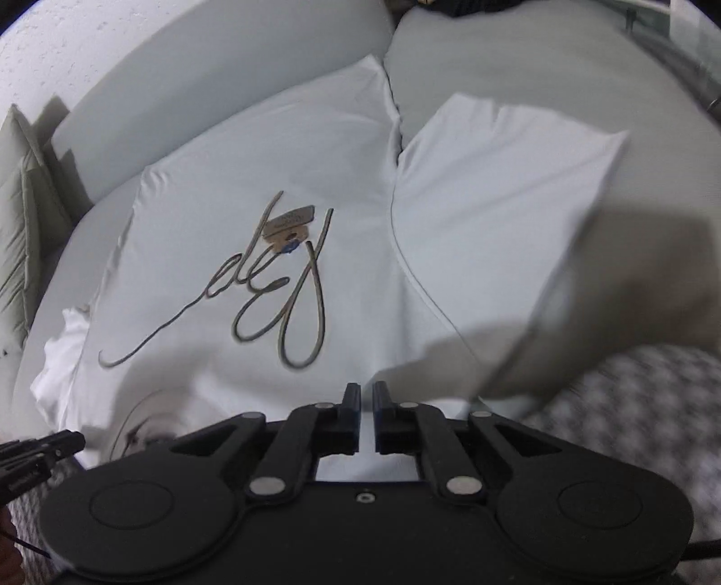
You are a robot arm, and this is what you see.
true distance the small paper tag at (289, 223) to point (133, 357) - 179 mm
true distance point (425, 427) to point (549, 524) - 45 mm
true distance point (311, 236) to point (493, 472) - 205 mm
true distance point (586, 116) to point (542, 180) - 62 mm
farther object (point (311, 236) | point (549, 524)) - point (311, 236)
